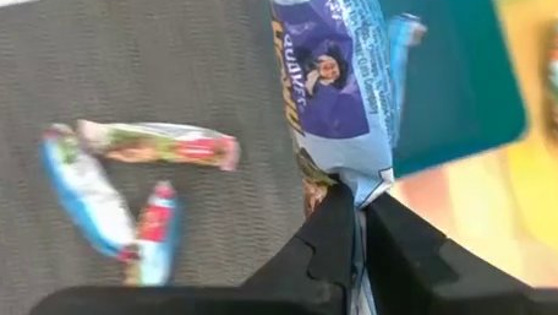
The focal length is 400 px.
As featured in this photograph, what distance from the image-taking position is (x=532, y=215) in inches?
15.14

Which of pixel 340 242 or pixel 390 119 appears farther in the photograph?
pixel 390 119

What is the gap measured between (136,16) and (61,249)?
222 mm

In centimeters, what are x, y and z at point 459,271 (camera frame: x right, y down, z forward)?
(2.8, 1.8, 6.1)

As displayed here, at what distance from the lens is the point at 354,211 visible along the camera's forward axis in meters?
0.092

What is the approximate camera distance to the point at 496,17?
0.317 metres

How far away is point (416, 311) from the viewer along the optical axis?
0.208 ft

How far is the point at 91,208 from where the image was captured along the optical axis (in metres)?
0.354

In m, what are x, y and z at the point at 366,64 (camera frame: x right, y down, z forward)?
(0.020, -0.021, 0.088)

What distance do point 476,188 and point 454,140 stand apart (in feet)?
0.176

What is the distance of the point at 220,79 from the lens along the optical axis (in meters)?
0.376

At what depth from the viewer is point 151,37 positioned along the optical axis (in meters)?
0.374

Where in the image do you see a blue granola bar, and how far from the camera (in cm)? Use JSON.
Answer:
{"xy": [331, 58], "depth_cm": 8.7}

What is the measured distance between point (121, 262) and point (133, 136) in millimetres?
118

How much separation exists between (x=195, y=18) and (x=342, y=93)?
321mm

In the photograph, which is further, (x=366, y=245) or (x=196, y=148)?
(x=196, y=148)

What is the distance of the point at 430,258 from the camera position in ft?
0.216

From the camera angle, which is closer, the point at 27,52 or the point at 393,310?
the point at 393,310
